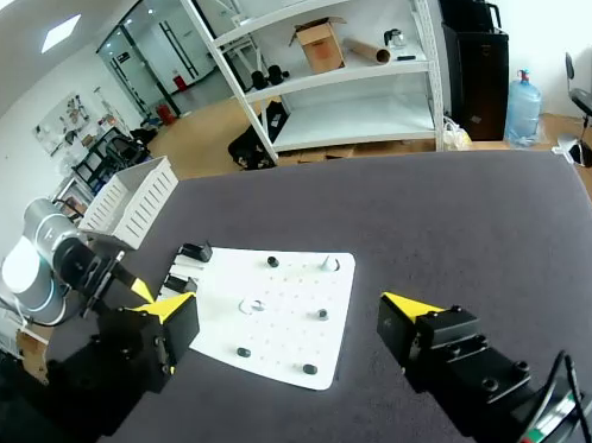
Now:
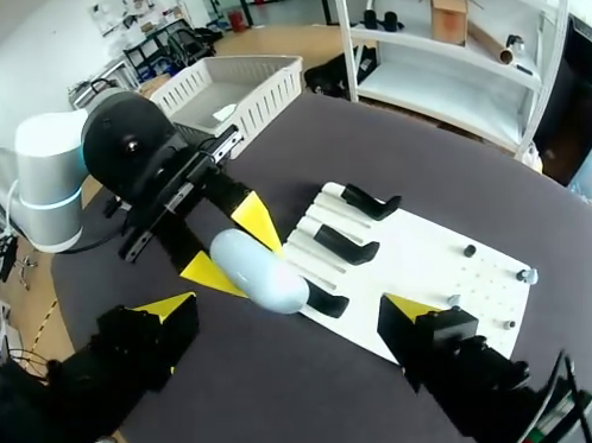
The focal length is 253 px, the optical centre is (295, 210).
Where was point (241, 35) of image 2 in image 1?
[173, 126]
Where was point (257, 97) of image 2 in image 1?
[138, 199]
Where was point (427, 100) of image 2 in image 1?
[336, 130]
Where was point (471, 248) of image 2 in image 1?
[271, 259]
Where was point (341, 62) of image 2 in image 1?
[252, 128]
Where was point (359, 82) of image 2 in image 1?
[273, 140]
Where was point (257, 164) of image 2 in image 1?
[149, 248]
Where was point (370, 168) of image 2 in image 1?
[210, 225]
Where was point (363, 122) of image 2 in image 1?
[212, 191]
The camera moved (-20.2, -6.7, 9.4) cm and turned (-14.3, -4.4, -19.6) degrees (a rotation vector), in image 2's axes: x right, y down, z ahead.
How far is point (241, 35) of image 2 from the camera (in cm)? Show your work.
Same point in image 1: (173, 126)
Lens distortion: too large to triangulate
Estimated depth ≈ 329.1 cm
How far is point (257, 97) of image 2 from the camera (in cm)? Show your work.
Same point in image 1: (138, 199)
Lens distortion: too large to triangulate
Estimated depth ≈ 37.8 cm
